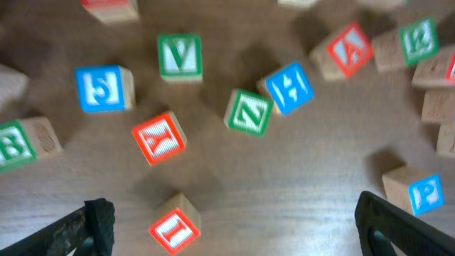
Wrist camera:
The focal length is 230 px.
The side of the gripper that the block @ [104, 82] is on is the left.
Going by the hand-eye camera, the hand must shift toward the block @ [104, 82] up.
